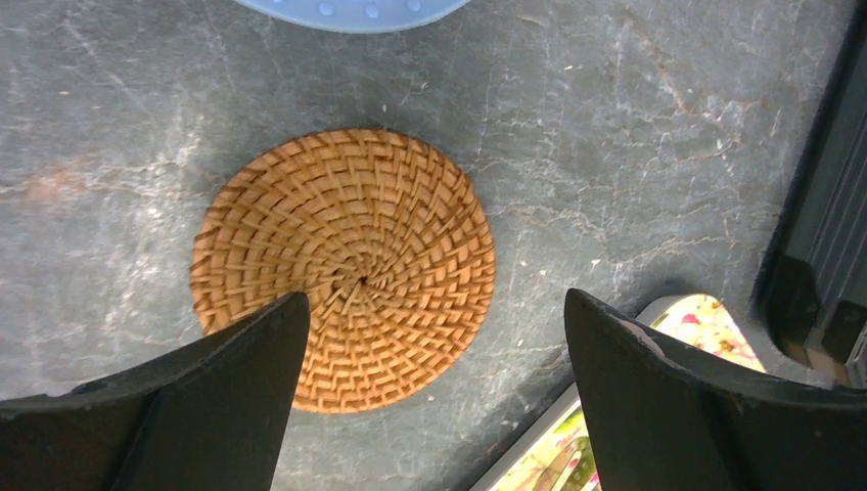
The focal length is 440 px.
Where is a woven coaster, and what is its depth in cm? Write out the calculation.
Pixel: (345, 222)
Opposite edges: (238, 173), (459, 355)
Apparent size = √((459 - 238)² + (355 - 173)²) = 286 px
True size ≈ 10.6 cm
Distance from the camera = focal length × true size / apparent size = 440 × 10.6 / 286 = 16.3 cm
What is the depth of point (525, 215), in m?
0.178
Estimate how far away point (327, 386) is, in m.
0.166
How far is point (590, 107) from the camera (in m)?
0.174
